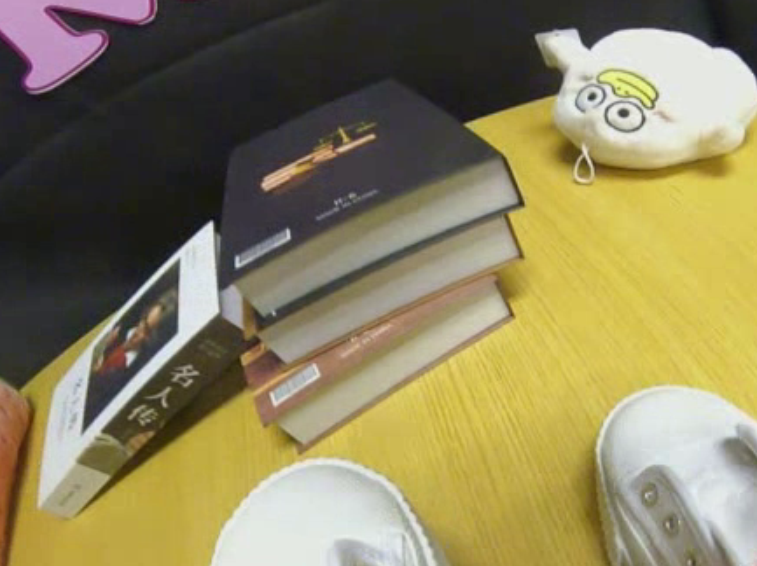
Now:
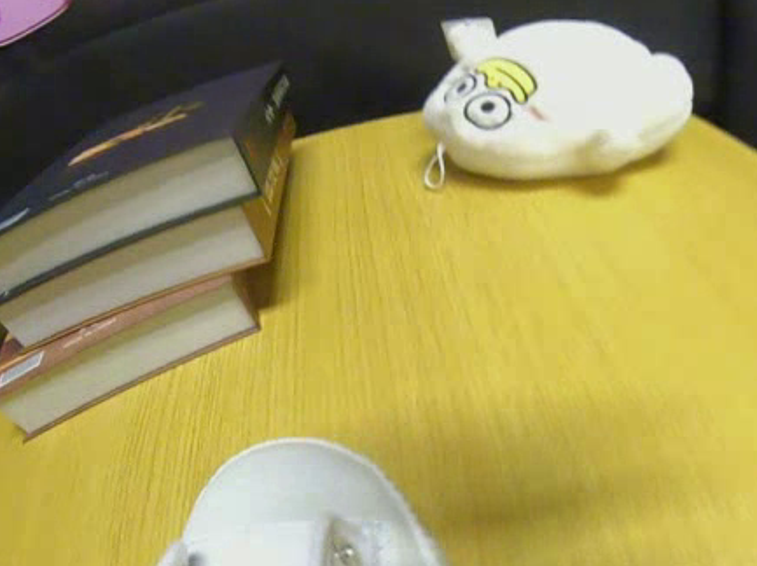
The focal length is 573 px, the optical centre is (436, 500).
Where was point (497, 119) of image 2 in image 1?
[634, 123]
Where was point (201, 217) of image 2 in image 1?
[481, 221]
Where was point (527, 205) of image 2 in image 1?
[669, 189]
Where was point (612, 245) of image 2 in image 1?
[755, 217]
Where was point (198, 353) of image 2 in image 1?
[466, 344]
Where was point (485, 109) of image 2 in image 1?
[621, 115]
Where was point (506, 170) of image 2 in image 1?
[645, 163]
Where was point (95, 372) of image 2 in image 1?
[374, 374]
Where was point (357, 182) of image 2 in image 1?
hidden
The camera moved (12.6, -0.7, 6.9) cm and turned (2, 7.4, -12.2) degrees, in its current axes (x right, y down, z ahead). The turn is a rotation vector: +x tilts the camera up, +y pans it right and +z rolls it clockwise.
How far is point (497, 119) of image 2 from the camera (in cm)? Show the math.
Match in image 1: (634, 123)
Lens distortion: too large to triangulate
Estimated depth ≈ 27.3 cm
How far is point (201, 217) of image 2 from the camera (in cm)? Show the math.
Match in image 1: (481, 221)
Lens distortion: too large to triangulate
Estimated depth ≈ 21.8 cm
